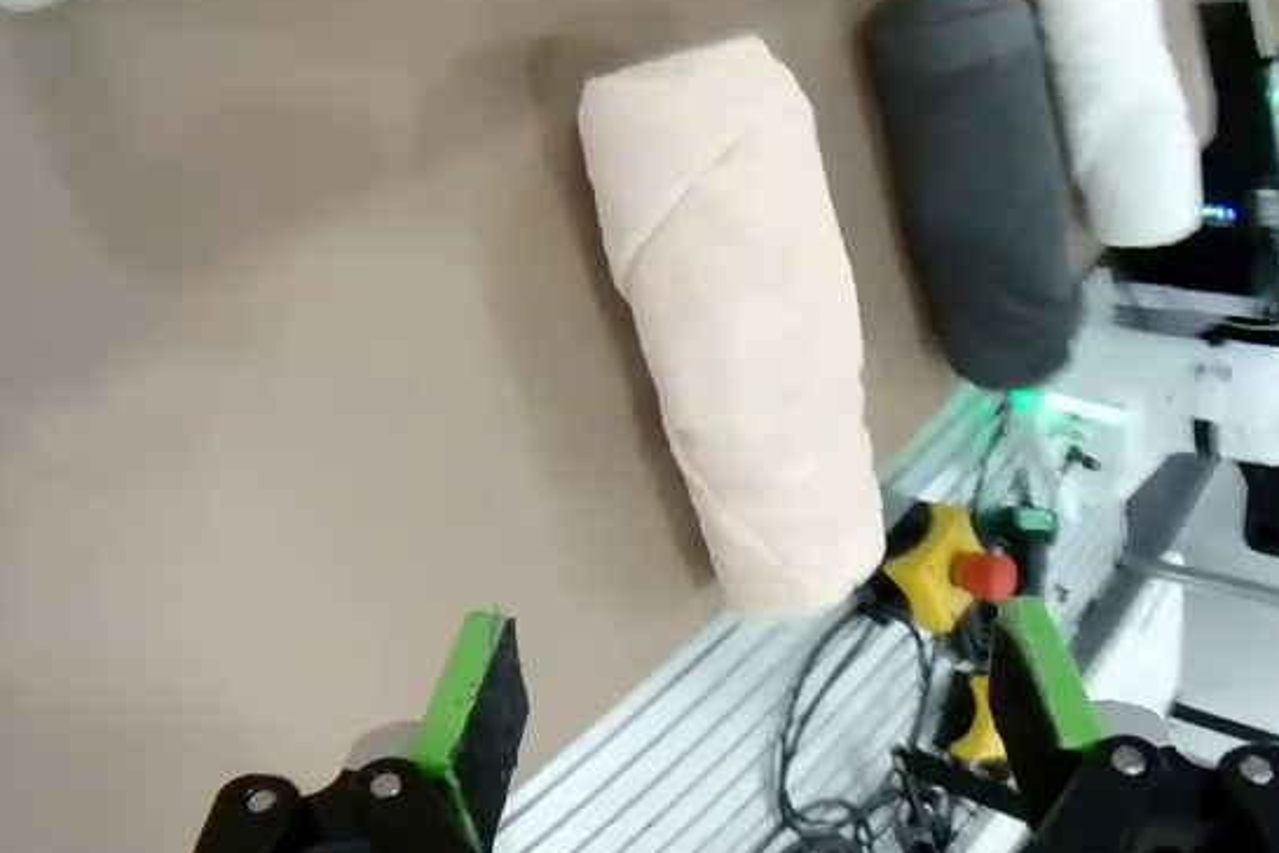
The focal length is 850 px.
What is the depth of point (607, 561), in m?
0.325
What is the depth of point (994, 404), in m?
0.773
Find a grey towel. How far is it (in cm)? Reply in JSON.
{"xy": [949, 48], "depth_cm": 34.9}
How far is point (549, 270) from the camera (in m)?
0.293
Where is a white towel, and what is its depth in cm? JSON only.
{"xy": [701, 141], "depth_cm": 25.3}
